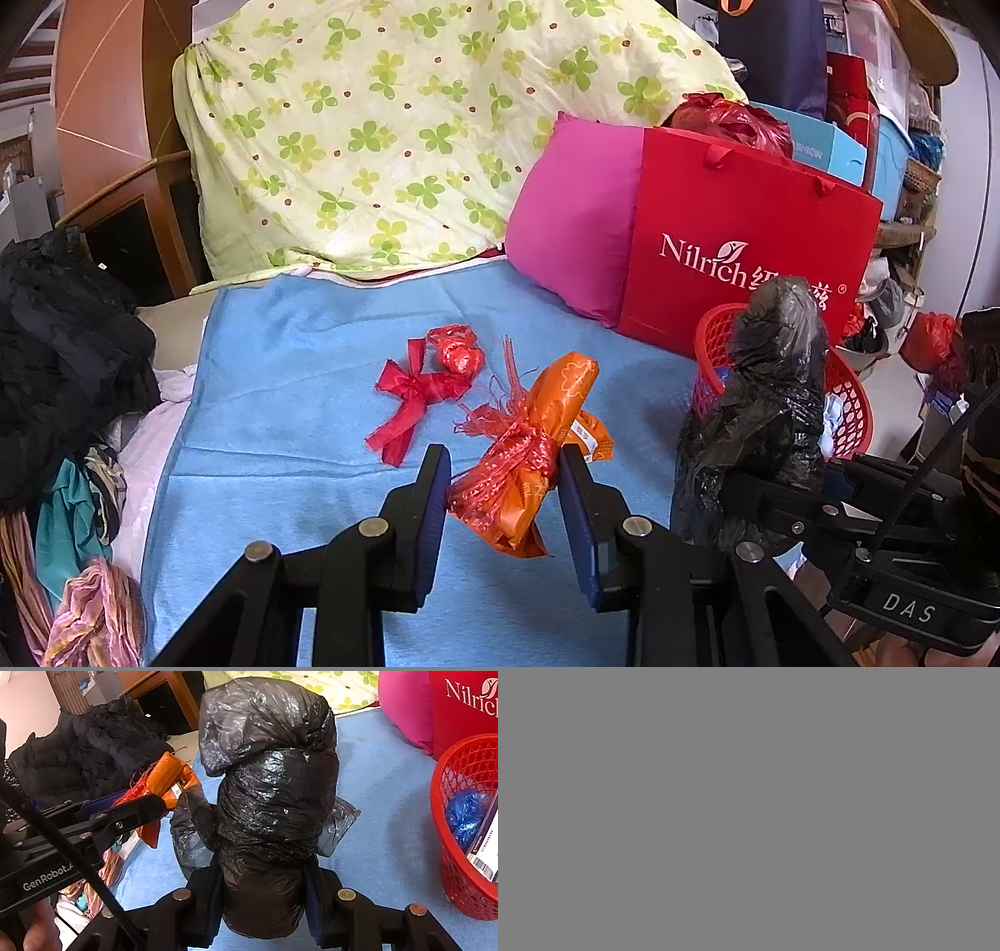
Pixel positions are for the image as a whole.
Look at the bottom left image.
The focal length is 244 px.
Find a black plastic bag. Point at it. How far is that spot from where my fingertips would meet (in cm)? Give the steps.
Where the fingertips would meet: at (263, 851), depth ≈ 12.9 cm
Black plastic bag: at (271, 805), depth ≈ 8.4 cm
Forward = object depth - fingertip depth = 8.4 - 12.9 = -4.5 cm
Right of the fingertips ≈ 0.2 cm
Down from the fingertips ≈ -2.9 cm
Total distance = sqrt(forward^2 + right^2 + down^2) = sqrt((-4.5)^2 + 0.2^2 + (-2.9)^2) = 5.4 cm
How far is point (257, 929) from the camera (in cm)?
9.1
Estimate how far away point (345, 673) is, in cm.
88.1
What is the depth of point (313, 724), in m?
0.085
